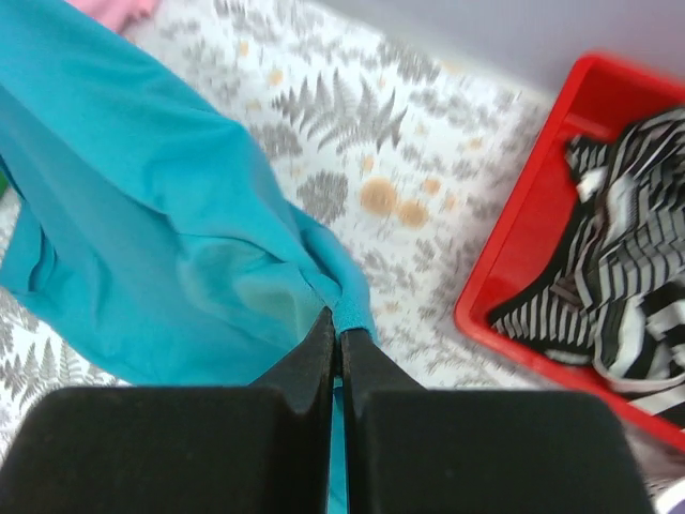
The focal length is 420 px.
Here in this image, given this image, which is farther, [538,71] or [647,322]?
[538,71]

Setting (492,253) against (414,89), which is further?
(414,89)

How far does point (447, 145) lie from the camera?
0.46 m

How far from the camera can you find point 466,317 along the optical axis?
34.7 centimetres

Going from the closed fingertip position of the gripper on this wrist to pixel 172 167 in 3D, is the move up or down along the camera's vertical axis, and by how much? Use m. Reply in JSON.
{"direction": "up", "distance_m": 0.073}

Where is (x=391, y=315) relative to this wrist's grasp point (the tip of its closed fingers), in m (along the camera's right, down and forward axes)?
(0.051, 0.035, 0.280)

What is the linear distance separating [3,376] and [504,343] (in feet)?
1.67

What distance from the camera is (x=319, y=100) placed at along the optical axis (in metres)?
0.48

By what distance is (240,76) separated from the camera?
49.6 cm

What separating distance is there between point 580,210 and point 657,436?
0.21 m

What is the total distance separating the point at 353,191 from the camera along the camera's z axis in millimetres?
458

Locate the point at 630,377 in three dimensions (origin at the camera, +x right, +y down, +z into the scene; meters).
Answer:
(0.269, 0.108, 0.389)

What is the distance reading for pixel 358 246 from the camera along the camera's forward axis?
1.463 feet

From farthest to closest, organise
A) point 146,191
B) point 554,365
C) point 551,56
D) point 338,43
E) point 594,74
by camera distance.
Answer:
point 338,43 → point 551,56 → point 594,74 → point 554,365 → point 146,191

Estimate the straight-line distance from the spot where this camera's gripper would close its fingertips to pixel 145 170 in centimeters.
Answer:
16.1

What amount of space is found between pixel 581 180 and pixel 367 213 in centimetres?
22.2

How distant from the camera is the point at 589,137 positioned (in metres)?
0.44

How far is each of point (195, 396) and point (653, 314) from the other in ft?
1.54

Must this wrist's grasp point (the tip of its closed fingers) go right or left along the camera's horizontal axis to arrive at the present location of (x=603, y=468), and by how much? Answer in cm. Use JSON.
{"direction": "right", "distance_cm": 2.0}

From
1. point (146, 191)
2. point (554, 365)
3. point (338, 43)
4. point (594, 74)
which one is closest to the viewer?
point (146, 191)

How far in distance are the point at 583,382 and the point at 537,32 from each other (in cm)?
33.6

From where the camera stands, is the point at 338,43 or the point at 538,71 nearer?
the point at 538,71

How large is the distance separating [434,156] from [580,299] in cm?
20.5

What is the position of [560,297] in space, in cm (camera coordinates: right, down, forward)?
(21.1, 3.4, 40.5)

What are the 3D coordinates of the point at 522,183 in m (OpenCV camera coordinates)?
(0.158, -0.068, 0.367)

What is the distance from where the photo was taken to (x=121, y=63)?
0.24 meters

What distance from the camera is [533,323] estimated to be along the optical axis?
0.41 metres
